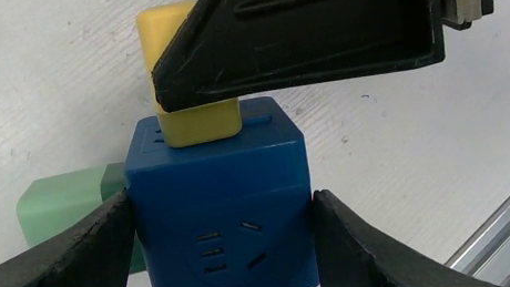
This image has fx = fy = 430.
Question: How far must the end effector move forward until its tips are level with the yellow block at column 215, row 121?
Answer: Close to 1.2cm.

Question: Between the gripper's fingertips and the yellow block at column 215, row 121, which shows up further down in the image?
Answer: In the image, the gripper's fingertips appear further down.

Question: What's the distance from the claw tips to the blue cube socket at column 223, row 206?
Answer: 1.3cm in a straight line.

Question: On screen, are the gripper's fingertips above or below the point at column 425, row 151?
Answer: In the photo, the gripper's fingertips are below the point at column 425, row 151.

